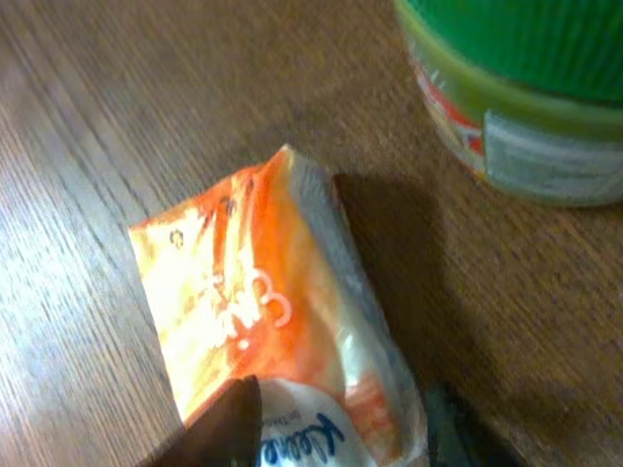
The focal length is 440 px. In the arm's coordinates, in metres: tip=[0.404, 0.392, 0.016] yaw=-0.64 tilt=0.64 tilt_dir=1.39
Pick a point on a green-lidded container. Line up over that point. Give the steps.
Green-lidded container: at (566, 150)
Going straight down, the gripper lands at: (330, 404)
Gap right in the picture ≈ 0.043 m
Gap up in the picture ≈ 0.042 m
Picture right, in the arm's axes = (cos(yaw), sin(yaw)) = (cos(-0.64), sin(-0.64)) = (0.802, -0.597)
Picture up, in the arm's axes = (-sin(yaw), cos(yaw)) = (0.597, 0.802)
Move = gap right × picture right + gap up × picture up = 0.043 × (0.802, -0.597) + 0.042 × (0.597, 0.802) = (0.060, 0.008) m
Goal = tip + move = (0.404, 0.392) + (0.060, 0.008) = (0.464, 0.400) m
Distance to move = √(0.060² + 0.008²) = 0.061 m
Lined up to begin with (within 0.02 m)? 0.061 ≥ 0.02, so no
